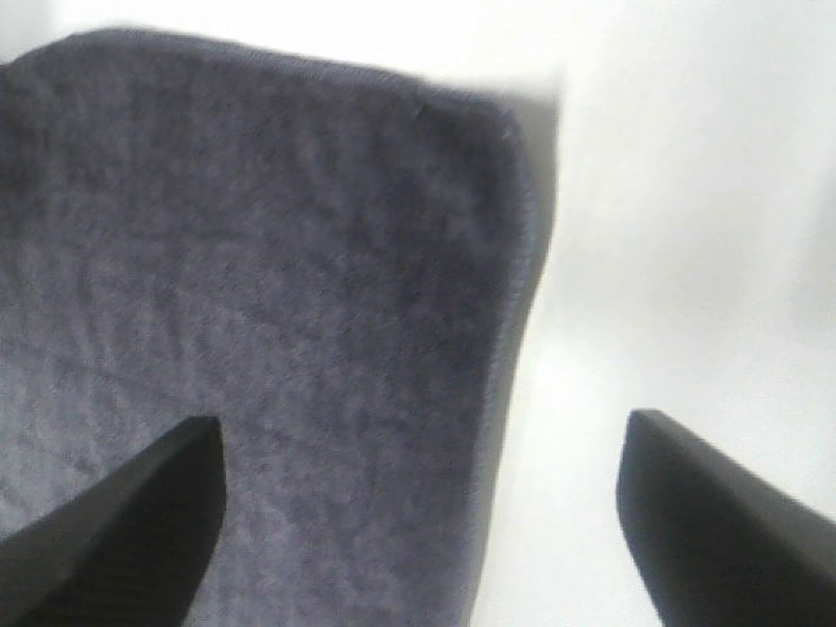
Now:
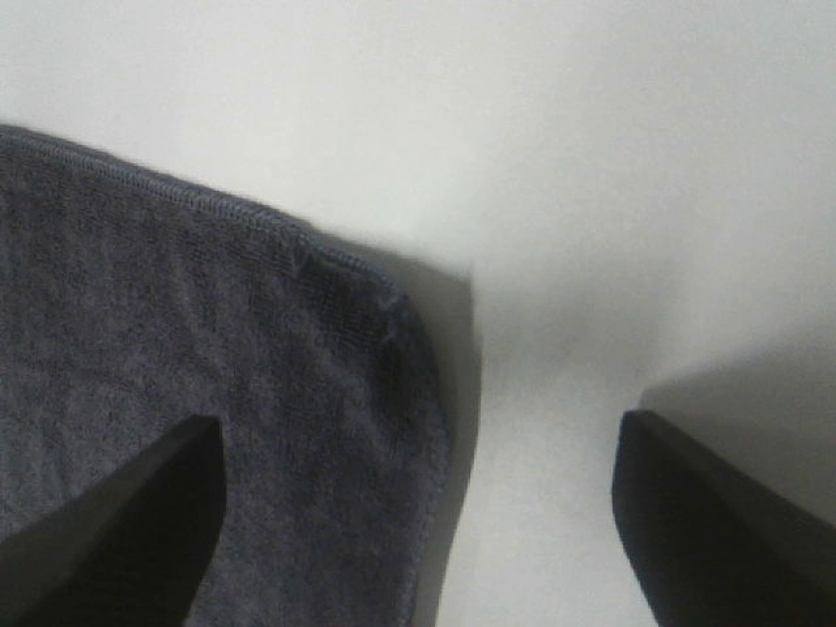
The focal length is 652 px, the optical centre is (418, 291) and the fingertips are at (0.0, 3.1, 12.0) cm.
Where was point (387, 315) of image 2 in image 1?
[491, 137]
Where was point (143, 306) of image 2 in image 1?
[267, 167]
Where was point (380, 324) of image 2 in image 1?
[485, 145]
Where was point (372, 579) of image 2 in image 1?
[466, 348]
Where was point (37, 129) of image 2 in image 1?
[166, 28]
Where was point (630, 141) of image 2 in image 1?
out of view
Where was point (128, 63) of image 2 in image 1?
out of view
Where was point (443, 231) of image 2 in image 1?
[539, 64]
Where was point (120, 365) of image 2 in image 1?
[241, 222]
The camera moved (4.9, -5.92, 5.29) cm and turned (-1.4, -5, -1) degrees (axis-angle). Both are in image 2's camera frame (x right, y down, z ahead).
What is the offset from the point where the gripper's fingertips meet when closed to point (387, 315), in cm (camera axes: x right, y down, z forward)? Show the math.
Same point in image 1: (491, 137)
Lens distortion: small
With the camera's turn undone = (491, 137) rotated by (1.4, 5, 1) degrees = (553, 120)
Parallax in y = 120 - 315 = -195 px
Pixels from centre = 120 - 291 = -171 px
Depth = (focal length * move down - pixels from centre * move ahead) / parallax = (652 * (-5.92) - (-171) * 5.29) / (-195) = (-3859.84 - (-904.59)) / (-195) = -2955.25 / (-195) = 15.2 cm
Right of the camera = (x - centre x) * depth / focal length = (387 - 418) * 15.2 / 652 = -0.7 cm
Down from the camera = (y - centre y) * depth / focal length = (315 - 291) * 15.2 / 652 = 0.6 cm
Offset = (right, down, depth) - fingertips = (-0.7, 0.6, 15.2) - (0.0, 3.1, 12.0) = (-0.7, -2.5, 3.2) cm
Between the fingers? no
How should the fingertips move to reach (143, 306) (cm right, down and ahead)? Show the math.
Same point in image 1: (267, 167)
Lens distortion: small
With the camera's turn undone = (267, 167) rotated by (1.4, 5, 1) degrees = (328, 150)
Parallax in x = 328 - 143 = 185 px
Pixels from centre = 328 - 418 = -90 px
Depth = (focal length * move right - pixels from centre * move ahead) / parallax = (652 * 4.9 - (-90) * 5.29) / 185 = (3194.8 - (-476.1)) / 185 = 3670.9 / 185 = 19.8 cm
Right of the camera = (x - centre x) * depth / focal length = (143 - 418) * 19.8 / 652 = -8.4 cm
Down from the camera = (y - centre y) * depth / focal length = (306 - 291) * 19.8 / 652 = 0.5 cm
Offset = (right, down, depth) - fingertips = (-8.4, 0.5, 19.8) - (0.0, 3.1, 12.0) = (-8.4, -2.6, 7.8) cm
Between the fingers? no
